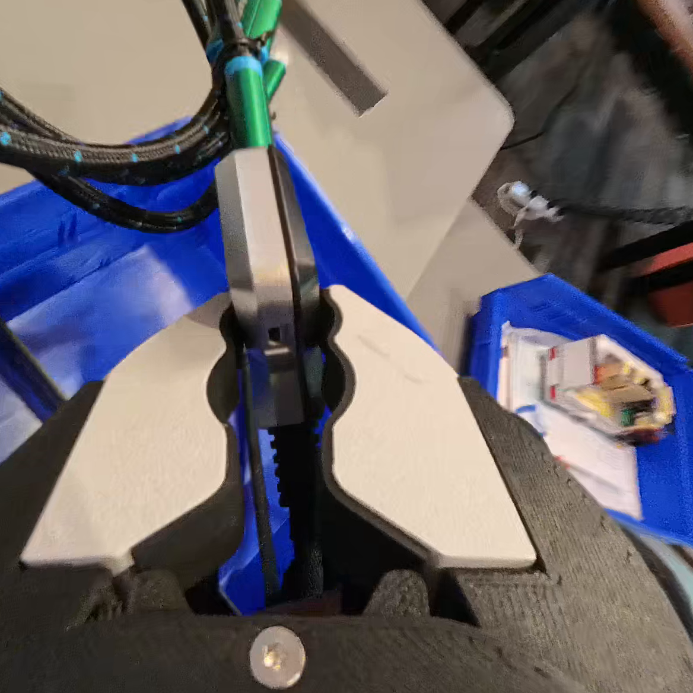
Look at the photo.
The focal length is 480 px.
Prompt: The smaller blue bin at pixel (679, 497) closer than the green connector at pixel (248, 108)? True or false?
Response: false

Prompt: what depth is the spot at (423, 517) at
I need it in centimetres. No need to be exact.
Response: about 7 centimetres

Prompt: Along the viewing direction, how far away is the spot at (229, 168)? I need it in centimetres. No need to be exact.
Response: about 10 centimetres

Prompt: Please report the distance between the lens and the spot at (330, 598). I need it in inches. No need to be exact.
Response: about 5 inches

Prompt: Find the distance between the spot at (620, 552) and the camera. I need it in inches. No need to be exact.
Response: about 3 inches

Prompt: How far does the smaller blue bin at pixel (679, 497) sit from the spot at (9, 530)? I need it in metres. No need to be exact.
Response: about 0.71 metres

